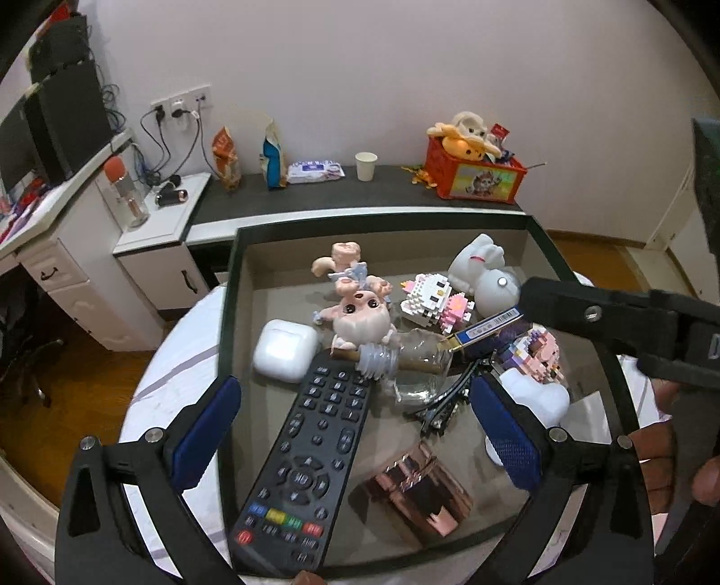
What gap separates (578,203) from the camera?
1.21m

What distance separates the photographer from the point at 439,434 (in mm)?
161

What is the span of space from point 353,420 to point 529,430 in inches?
3.86

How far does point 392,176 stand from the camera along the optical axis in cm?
93.9

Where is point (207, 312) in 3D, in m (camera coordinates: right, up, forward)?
(-0.130, -0.015, 0.223)

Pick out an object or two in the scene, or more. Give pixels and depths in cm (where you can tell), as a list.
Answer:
- black remote [306,468]: 11.7 cm
- red toy crate [473,173]: 79.7 cm
- paper cup [366,166]: 86.5 cm
- dark-rimmed tray [231,288]: 17.4 cm
- glass bottle [419,369]
- white earbud case [285,350]: 18.0 cm

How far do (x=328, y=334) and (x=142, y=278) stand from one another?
0.93 metres

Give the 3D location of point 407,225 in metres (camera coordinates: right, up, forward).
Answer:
(0.046, 0.059, 0.226)

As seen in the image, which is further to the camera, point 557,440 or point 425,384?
point 425,384

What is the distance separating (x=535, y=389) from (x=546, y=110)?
1292 mm

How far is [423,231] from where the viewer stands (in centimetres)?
23.2

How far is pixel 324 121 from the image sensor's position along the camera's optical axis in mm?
831

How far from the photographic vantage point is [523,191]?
44.96 inches

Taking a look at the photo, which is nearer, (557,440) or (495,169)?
(557,440)

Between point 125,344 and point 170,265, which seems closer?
point 170,265

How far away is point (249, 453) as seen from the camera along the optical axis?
0.15 m

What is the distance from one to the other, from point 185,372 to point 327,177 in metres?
0.85

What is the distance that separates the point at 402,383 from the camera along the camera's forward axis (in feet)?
0.56
